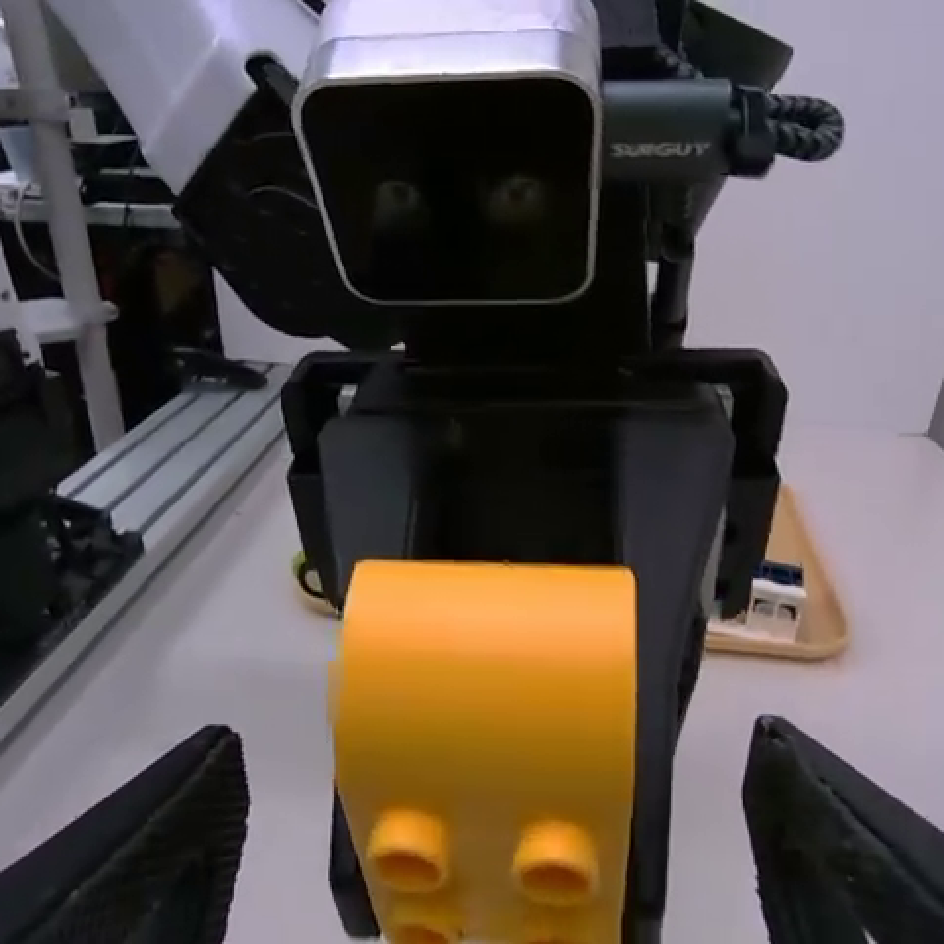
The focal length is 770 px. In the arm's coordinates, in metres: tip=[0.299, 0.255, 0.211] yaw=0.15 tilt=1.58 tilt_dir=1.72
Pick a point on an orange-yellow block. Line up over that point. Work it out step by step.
Orange-yellow block: pixel (482, 736)
Where the gripper would land: (493, 763)
Error right in the image ≈ -0.001 m
Error up in the image ≈ -0.010 m, after correcting for the viewing angle (in raw pixels, the point is above the landing spot)
Image right, in the arm's axes = (cos(yaw), sin(yaw)) = (cos(0.15), sin(0.15)) = (0.989, 0.149)
Image up, in the arm's axes = (-sin(yaw), cos(yaw)) = (-0.149, 0.989)
Move = error right * image right + error up * image up = -0.001 * (0.989, 0.149) + (-0.010) * (-0.149, 0.989) = (0.001, -0.010) m
Goal = tip + move = (0.299, 0.255) + (0.001, -0.010) = (0.300, 0.245) m
Distance to move = sqrt(0.001^2 + (-0.010)^2) = 0.010 m
Lined up to begin with (within 0.02 m)? 0.010 < 0.02, so yes
